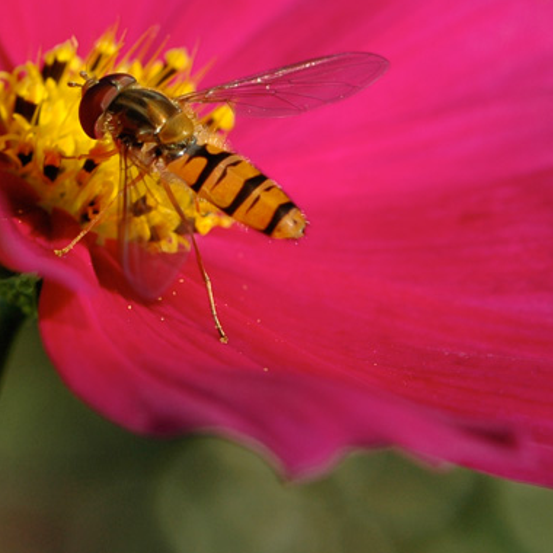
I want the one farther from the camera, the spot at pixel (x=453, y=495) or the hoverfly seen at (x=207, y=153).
The spot at pixel (x=453, y=495) lies farther out.

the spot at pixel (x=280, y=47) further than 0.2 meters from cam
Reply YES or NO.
NO

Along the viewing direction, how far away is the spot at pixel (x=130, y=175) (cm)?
9.0 centimeters, roughly.

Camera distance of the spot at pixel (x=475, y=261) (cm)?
Somewhere near 9.5 centimeters.

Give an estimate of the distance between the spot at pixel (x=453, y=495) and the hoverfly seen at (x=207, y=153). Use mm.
It comes to 48 millimeters.

